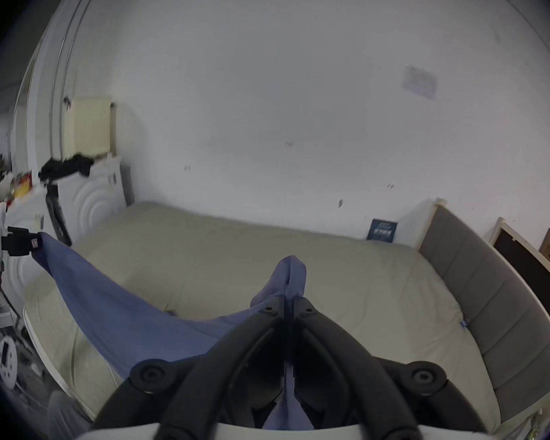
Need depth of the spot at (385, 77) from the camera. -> Close to 0.688 meters.
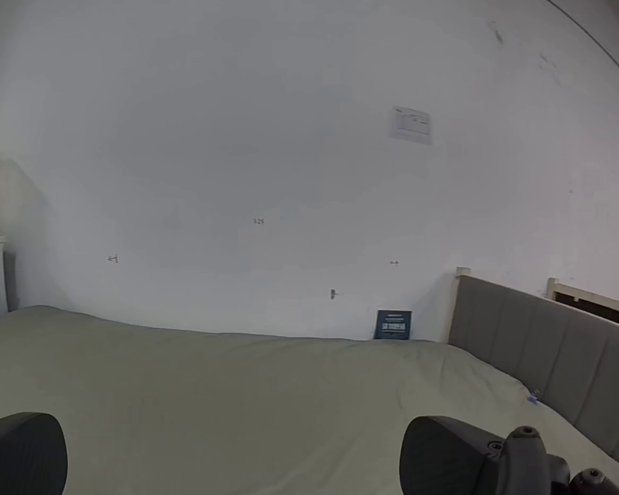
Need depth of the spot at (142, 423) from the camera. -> Close to 0.488 meters.
